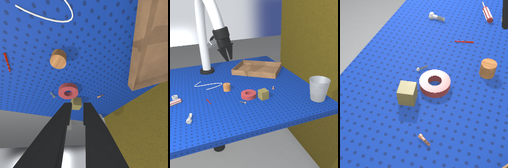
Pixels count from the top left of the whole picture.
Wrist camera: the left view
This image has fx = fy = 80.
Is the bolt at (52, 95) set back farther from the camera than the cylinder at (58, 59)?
yes
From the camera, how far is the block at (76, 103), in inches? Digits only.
12.4
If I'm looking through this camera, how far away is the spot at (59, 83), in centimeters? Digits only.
27.7
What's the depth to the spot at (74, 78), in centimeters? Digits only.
26.9
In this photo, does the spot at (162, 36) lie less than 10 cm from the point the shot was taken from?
no
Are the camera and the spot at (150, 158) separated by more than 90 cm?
no
